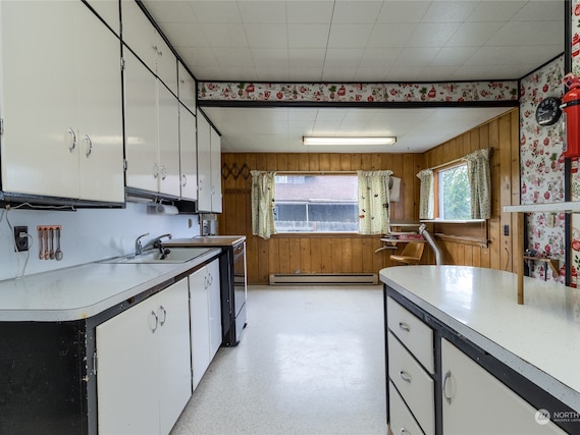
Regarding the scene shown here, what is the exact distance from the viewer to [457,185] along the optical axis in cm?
437

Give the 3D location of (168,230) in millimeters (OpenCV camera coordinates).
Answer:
(-1257, 137, 3000)

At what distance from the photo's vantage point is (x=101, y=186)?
1458mm

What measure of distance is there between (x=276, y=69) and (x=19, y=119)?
215 cm

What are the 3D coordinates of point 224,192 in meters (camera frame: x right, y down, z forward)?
(-1.16, -0.45, 5.15)

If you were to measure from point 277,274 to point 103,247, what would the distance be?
11.4ft

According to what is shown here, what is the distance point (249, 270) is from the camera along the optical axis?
5.15m

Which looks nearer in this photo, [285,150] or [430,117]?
[430,117]

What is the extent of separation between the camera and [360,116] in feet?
10.9

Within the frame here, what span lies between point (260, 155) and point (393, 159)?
7.76 feet

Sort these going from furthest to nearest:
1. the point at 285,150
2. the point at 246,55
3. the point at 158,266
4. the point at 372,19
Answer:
1. the point at 285,150
2. the point at 246,55
3. the point at 372,19
4. the point at 158,266

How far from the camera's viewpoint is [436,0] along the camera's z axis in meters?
1.87

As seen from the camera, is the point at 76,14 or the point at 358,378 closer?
the point at 76,14

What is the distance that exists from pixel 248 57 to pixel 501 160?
116 inches

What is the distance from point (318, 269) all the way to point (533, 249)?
2.99 metres

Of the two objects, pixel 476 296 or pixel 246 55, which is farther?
pixel 246 55

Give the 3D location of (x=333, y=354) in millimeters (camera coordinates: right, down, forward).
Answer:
(383, 1203, 2586)

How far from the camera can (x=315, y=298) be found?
14.1ft

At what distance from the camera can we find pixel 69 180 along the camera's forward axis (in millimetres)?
1252

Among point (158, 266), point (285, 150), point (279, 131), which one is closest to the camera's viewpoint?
point (158, 266)

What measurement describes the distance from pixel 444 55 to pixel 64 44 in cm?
268

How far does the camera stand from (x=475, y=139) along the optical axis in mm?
3789

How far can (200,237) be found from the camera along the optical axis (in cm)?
352
